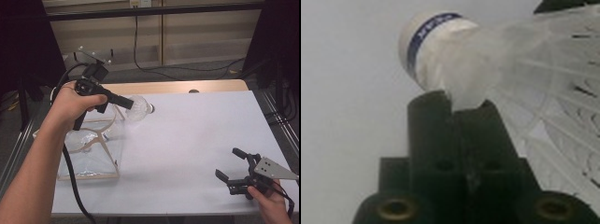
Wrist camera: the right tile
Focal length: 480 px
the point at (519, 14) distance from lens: 21.5 in
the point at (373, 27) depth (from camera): 17.3 in
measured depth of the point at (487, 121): 4.3 in
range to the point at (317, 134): 14.7 in
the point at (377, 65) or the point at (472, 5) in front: the point at (377, 65)
